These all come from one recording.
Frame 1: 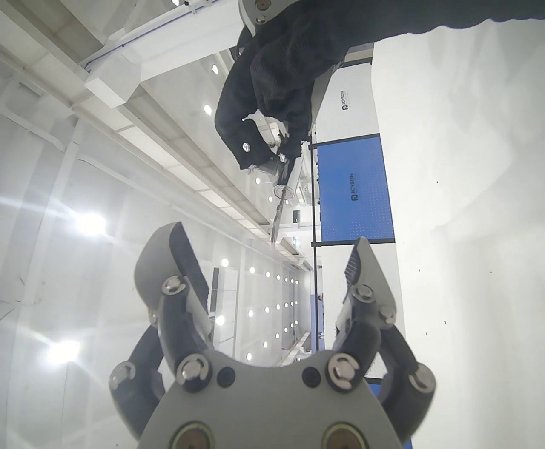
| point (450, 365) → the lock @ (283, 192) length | 32 centimetres |
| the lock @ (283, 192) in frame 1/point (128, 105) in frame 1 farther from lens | point (128, 105) in frame 1 |
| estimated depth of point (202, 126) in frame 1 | 545 centimetres |
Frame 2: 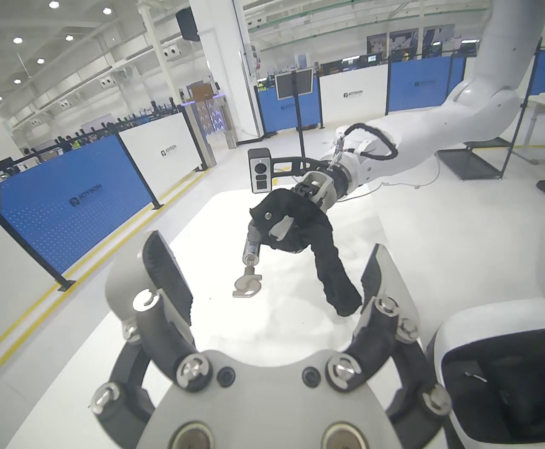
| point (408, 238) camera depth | 134 centimetres |
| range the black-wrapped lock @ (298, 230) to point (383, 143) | 18 centimetres |
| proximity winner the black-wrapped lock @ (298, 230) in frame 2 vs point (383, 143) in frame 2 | the black-wrapped lock @ (298, 230) in frame 2 |
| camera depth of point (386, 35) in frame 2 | 378 centimetres |
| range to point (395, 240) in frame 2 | 136 centimetres |
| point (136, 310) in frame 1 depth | 398 centimetres |
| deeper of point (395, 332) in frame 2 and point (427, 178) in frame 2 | point (427, 178) in frame 2 |
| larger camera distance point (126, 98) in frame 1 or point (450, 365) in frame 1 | point (126, 98) in frame 1 |
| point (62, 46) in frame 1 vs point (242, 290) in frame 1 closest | point (62, 46) in frame 1 |
